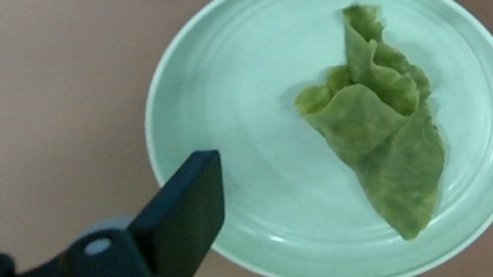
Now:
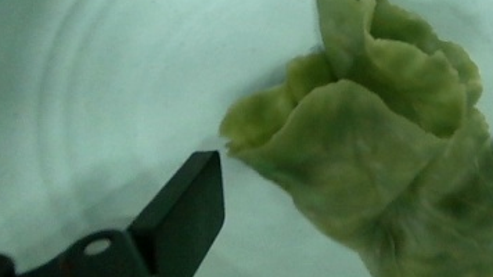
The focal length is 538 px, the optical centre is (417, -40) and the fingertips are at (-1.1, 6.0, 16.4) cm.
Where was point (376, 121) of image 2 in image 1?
[372, 105]
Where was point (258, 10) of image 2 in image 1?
[313, 40]
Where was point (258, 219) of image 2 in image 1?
[302, 152]
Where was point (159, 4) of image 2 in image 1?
[260, 32]
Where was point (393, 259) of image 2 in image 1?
[374, 177]
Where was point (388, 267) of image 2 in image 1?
[371, 181]
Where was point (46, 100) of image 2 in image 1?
[195, 82]
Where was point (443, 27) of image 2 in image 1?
[412, 56]
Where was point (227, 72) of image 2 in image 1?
[293, 71]
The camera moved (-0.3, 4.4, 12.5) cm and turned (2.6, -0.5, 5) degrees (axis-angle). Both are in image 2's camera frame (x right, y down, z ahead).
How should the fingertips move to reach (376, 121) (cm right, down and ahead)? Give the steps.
In image 1: (372, 105)
Lens distortion: small
Corrected for the turn = (372, 105) rotated by (-2.6, 0.5, -5) degrees = (390, 135)
Disparity in x = 390 - 376 = 14 px
Pixels from centre = 390 - 417 = -27 px
Depth = (focal length × move right - pixels from centre × move ahead) / disparity = (538 × (-0.3) - (-27) × 12.5) / 14 = (-161.4 - (-337.5)) / 14 = 176.1 / 14 = 12.6 cm
Right of the camera = (x - centre x) × depth / focal length = (376 - 417) × 12.6 / 538 = -1.0 cm
Down from the camera = (y - centre y) × depth / focal length = (121 - (-40)) × 12.6 / 538 = 3.8 cm
From the fingertips = (right, down, depth) - fingertips = (-1.0, 3.8, 12.6) - (-1.1, 6.0, 16.4) = (0.1, -2.2, -3.8) cm
Between the fingers? no
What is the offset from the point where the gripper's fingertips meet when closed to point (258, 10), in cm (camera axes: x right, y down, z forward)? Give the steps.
In image 1: (313, 40)
Lens distortion: small
Corrected for the turn = (313, 40) rotated by (-2.6, 0.5, -5) degrees = (326, 74)
Disparity in x = 326 - 258 = 68 px
Pixels from centre = 326 - 417 = -91 px
Depth = (focal length × move right - pixels from centre × move ahead) / disparity = (538 × (-0.3) - (-91) × 12.5) / 68 = (-161.4 - (-1137.5)) / 68 = 976.1 / 68 = 14.4 cm
Right of the camera = (x - centre x) × depth / focal length = (258 - 417) × 14.4 / 538 = -4.3 cm
Down from the camera = (y - centre y) × depth / focal length = (10 - (-40)) × 14.4 / 538 = 1.3 cm
From the fingertips = (right, down, depth) - fingertips = (-4.3, 1.3, 14.4) - (-1.1, 6.0, 16.4) = (-3.2, -4.7, -2.0) cm
Between the fingers? no
